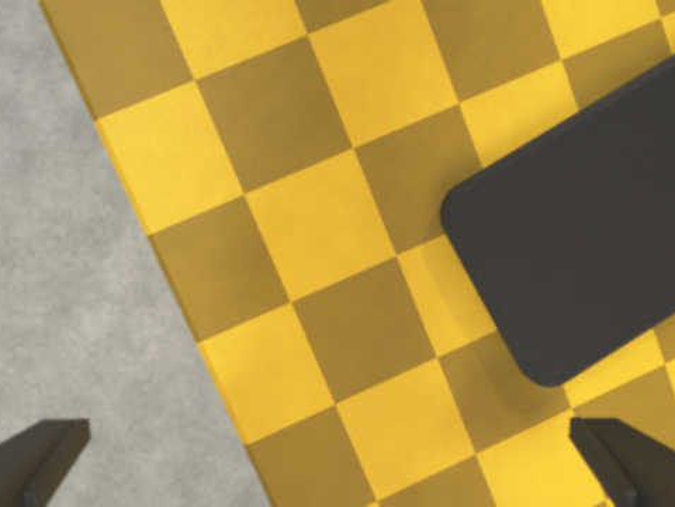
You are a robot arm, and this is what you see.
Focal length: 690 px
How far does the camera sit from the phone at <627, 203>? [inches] I'd estimate 8.6 in.
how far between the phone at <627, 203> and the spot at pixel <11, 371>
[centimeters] Approximately 110.6 cm.
